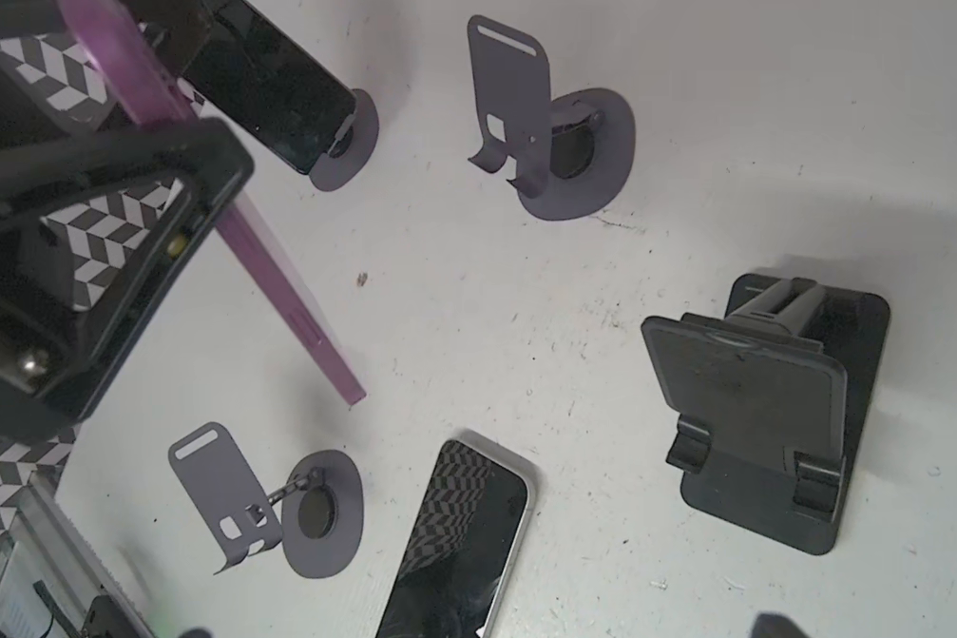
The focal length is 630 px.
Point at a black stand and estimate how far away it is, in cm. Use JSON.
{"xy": [766, 377], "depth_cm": 21.9}
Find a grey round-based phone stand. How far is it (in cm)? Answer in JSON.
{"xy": [341, 163], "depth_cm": 53.0}
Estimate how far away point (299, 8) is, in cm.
62.8
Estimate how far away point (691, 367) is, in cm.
24.1
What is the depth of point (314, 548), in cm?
45.0
